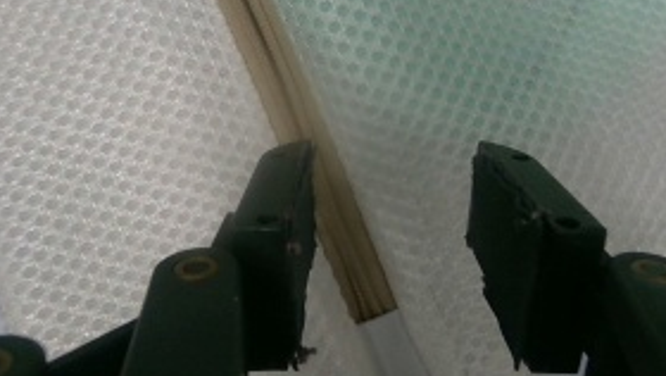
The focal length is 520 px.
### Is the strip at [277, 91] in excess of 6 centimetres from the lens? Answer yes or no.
yes

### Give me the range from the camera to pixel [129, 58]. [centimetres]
13.4 centimetres

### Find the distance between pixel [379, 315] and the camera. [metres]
0.130 metres

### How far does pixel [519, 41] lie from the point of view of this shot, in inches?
5.4 inches

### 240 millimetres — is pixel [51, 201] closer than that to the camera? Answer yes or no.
yes

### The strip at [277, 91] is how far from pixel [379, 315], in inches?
2.4 inches

